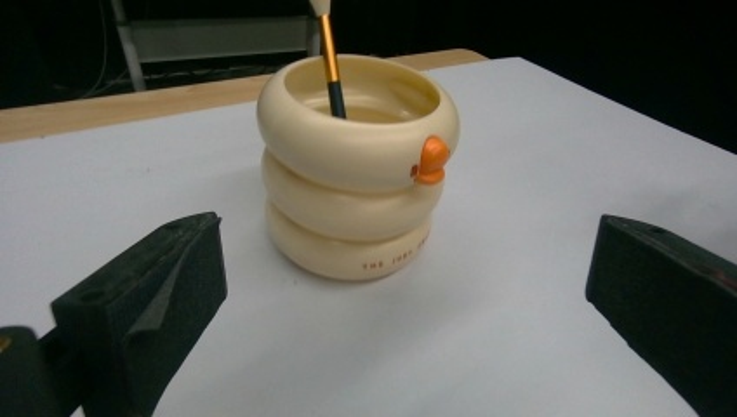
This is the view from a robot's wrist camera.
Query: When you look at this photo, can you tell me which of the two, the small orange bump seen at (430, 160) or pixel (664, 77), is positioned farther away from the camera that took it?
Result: Pixel (664, 77)
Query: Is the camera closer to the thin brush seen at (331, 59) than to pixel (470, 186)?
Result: Yes
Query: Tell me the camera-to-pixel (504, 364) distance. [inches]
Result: 7.6 inches
